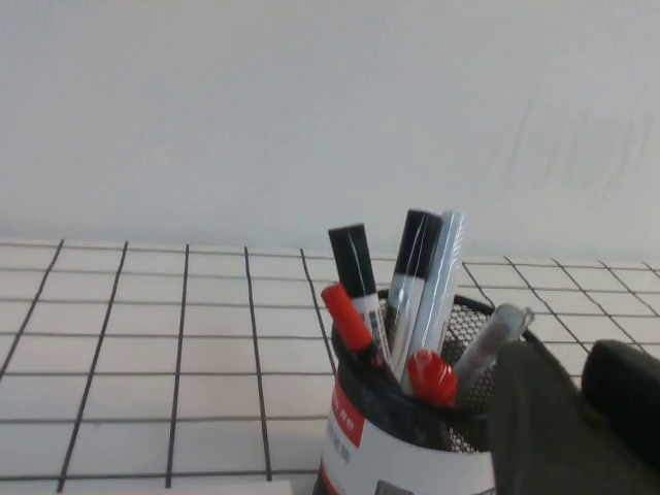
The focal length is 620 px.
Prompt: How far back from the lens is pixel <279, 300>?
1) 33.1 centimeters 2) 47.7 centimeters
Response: 2

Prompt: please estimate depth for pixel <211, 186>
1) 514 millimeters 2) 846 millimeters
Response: 1

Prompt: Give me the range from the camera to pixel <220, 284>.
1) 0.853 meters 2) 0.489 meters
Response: 2

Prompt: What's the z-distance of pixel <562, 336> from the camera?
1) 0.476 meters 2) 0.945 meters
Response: 1

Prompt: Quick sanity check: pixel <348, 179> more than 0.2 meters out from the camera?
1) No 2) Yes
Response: 2

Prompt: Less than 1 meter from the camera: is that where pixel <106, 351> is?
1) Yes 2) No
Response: 1

